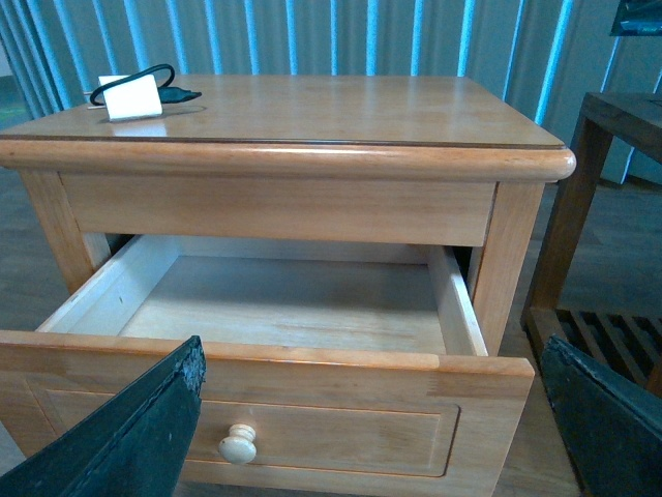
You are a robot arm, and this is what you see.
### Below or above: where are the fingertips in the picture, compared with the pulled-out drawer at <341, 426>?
Above

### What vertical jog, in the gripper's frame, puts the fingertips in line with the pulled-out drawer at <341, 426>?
Down by 6.7 in

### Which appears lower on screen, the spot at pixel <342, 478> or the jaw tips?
The spot at pixel <342, 478>

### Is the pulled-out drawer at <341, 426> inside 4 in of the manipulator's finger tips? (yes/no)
No

